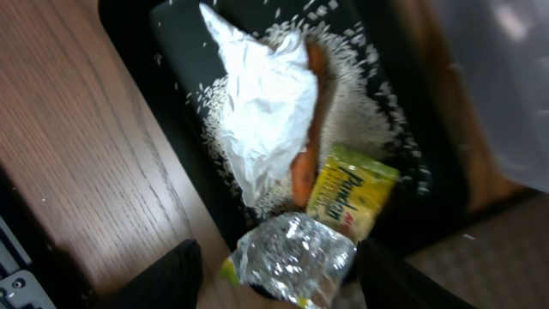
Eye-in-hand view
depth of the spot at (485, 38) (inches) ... 7.4
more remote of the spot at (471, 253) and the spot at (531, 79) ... spot at (471, 253)
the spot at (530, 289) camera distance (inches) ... 10.2
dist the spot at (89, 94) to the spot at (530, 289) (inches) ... 17.3
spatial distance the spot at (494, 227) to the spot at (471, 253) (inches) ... 1.2
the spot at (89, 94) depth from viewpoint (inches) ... 9.5
